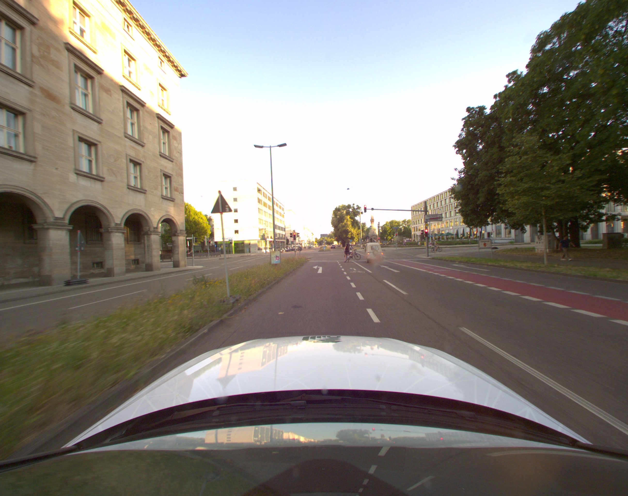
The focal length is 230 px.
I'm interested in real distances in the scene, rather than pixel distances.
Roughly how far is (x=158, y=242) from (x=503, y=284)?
24.2m

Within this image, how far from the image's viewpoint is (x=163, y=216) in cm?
2145

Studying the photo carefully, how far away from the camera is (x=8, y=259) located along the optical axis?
13469 mm

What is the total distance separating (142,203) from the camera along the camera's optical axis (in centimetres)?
1907

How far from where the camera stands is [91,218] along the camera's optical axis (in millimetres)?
18570

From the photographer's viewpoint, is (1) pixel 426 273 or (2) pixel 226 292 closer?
(2) pixel 226 292

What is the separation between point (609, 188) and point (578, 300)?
19172mm

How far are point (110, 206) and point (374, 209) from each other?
2346cm

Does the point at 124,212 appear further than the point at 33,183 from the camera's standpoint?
Yes

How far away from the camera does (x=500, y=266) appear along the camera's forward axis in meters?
14.5

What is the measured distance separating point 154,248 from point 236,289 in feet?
59.3

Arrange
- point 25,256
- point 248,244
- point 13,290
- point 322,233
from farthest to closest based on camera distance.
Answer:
1. point 248,244
2. point 322,233
3. point 25,256
4. point 13,290

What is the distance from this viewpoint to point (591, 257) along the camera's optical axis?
14955mm

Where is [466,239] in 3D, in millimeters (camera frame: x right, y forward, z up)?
(50110, 79774, 2514)

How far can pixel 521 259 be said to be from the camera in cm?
1624

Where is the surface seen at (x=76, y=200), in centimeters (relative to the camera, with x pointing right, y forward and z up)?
(-1445, 1406, 274)

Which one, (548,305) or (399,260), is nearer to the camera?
(548,305)

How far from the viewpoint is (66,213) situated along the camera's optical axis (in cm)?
1349

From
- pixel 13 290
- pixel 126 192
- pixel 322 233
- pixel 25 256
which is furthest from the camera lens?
pixel 322 233

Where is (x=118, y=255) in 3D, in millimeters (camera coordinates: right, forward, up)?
(-14244, 16734, -635)

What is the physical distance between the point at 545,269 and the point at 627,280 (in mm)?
3369

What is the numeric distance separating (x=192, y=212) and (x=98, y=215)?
5705 centimetres

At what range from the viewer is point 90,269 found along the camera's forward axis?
1820cm
